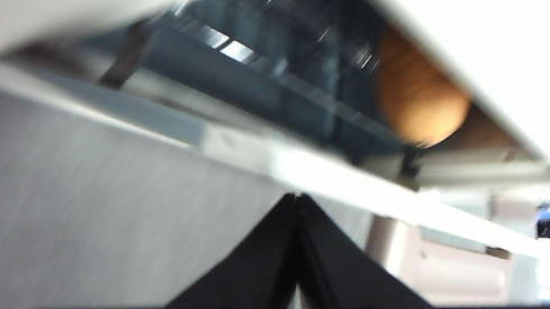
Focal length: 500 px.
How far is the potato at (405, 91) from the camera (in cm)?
30.2
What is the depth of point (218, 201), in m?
0.351
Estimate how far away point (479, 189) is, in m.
0.361
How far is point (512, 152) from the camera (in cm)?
32.8
